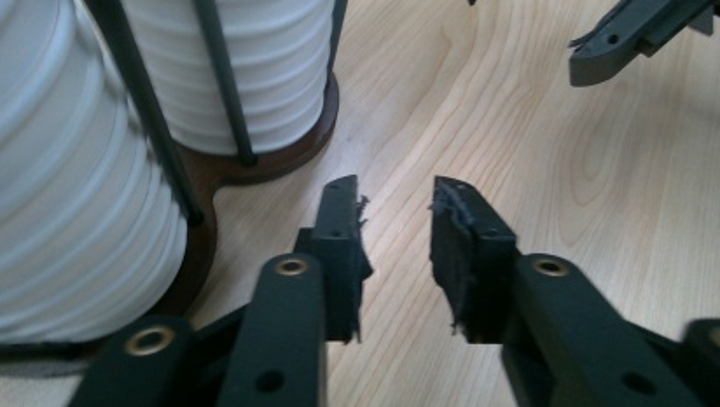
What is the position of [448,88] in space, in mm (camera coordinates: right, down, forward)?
(57, -74, 245)

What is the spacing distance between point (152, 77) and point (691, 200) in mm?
304

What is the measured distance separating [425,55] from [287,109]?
0.416ft

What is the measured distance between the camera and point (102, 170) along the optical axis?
0.089 meters

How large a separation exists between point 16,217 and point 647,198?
0.947ft

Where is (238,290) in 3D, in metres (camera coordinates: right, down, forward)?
(-0.054, 0.039, 0.168)

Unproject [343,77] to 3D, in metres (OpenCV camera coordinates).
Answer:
(-0.010, -0.078, 0.234)

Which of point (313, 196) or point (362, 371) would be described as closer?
point (362, 371)

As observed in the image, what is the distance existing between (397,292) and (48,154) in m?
0.142

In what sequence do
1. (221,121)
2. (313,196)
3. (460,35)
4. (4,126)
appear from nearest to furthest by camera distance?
(4,126), (221,121), (313,196), (460,35)

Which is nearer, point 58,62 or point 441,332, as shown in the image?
point 58,62

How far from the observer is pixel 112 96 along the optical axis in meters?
0.089

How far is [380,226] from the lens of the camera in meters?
0.193

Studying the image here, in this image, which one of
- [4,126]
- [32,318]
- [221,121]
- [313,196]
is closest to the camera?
[4,126]

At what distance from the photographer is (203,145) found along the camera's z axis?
0.578ft

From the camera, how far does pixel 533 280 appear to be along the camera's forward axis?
2.66 inches

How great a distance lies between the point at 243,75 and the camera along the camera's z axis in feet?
0.462

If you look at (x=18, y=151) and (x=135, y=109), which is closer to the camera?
(x=18, y=151)

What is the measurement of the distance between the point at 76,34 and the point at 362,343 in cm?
14.4

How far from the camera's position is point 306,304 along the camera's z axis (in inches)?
2.48

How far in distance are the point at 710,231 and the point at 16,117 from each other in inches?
12.39

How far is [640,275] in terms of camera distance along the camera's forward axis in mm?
205

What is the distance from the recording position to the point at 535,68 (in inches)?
10.51
